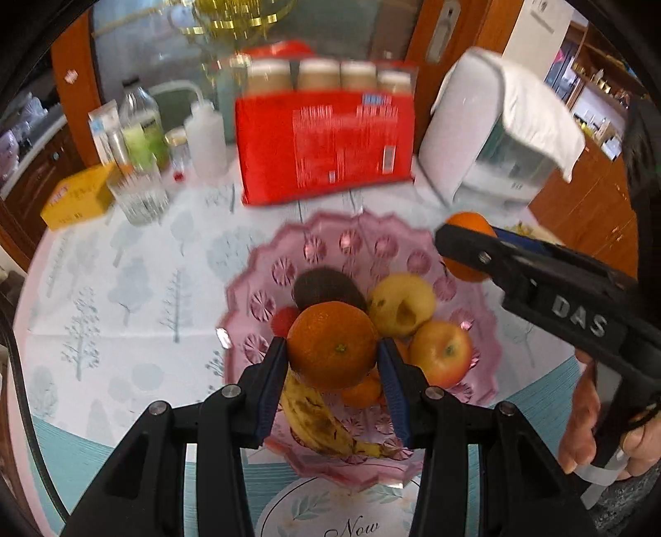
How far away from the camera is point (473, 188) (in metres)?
0.36

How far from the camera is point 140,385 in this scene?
8.10 inches

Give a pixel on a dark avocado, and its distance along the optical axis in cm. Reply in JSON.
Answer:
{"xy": [326, 289], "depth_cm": 23.0}

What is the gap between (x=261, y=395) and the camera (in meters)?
0.08

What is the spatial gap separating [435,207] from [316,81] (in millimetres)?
292

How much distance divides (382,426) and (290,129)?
1.129ft

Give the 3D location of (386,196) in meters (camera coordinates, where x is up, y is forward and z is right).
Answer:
(0.140, 0.405, 0.097)

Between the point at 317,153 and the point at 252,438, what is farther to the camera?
the point at 317,153

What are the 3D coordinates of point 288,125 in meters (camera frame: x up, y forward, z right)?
(0.188, 0.267, -0.049)

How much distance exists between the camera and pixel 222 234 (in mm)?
318

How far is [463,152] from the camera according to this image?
1.062 feet

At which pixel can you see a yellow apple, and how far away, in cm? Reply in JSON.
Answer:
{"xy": [403, 303], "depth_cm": 23.9}

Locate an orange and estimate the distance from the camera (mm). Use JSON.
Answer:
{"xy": [332, 345], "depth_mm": 111}

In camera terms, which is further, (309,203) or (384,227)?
(309,203)

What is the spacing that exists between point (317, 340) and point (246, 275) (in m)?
0.14

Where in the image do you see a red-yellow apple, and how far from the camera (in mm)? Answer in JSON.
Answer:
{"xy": [442, 352], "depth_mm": 202}

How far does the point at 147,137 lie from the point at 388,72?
395 mm

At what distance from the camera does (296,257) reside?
263 millimetres

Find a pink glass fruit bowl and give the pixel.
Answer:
[264, 298]

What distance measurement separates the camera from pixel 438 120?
35.9cm

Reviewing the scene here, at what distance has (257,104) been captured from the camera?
23.5cm

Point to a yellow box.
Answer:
(78, 198)
